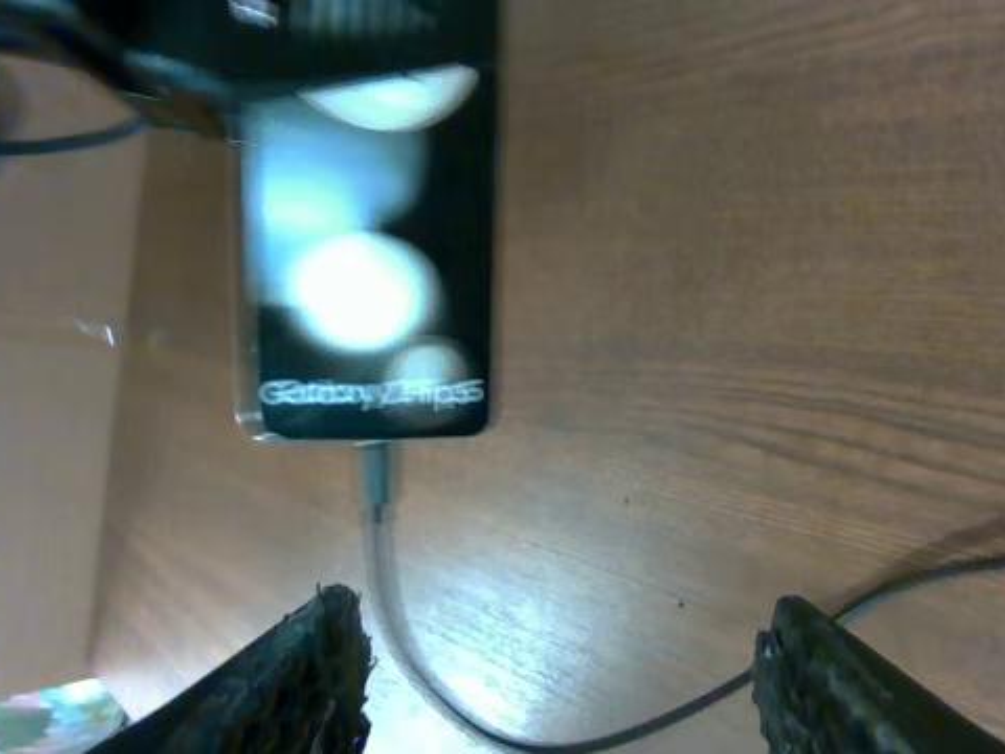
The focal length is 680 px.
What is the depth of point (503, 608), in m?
0.365
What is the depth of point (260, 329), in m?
0.193
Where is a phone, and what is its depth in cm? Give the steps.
Position in the image: (369, 149)
Edge pixels: (367, 80), (367, 438)
Span in pixels = 438 - 80 = 358 px
Actual span: about 10.1 cm
Distance from the camera = focal length * actual span / span in pixels = 680 * 10.1 / 358 = 19.2 cm
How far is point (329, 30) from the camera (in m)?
0.171
